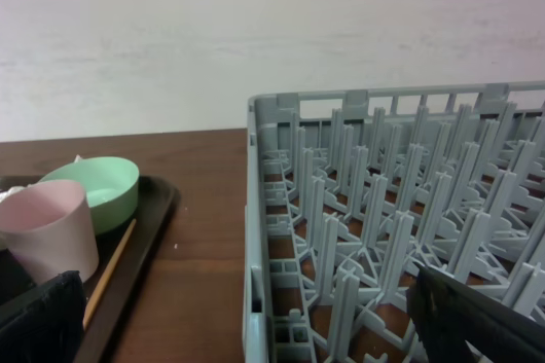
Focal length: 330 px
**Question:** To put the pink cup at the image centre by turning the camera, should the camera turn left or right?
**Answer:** left

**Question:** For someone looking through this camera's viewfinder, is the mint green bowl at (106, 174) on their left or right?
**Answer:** left

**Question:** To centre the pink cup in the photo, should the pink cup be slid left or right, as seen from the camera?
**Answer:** right

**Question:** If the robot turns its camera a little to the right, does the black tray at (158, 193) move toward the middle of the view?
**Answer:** no

